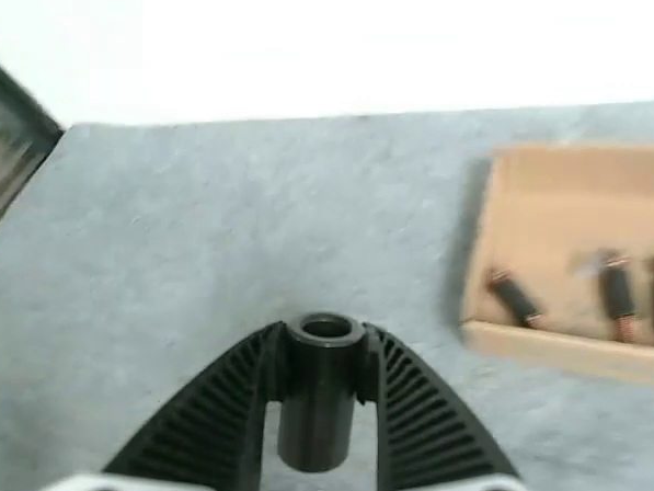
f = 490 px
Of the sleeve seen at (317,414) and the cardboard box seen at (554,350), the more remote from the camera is the cardboard box.
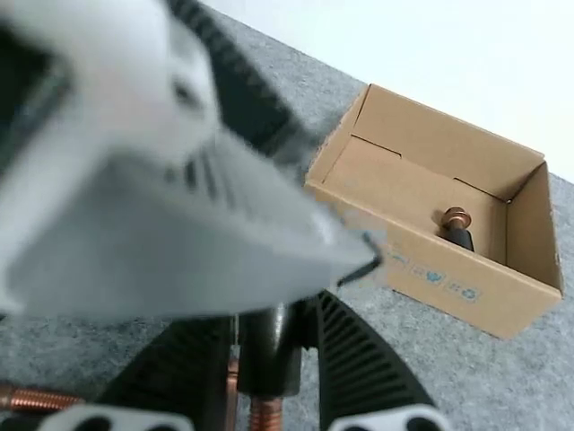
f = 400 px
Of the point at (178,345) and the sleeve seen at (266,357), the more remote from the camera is the sleeve seen at (266,357).
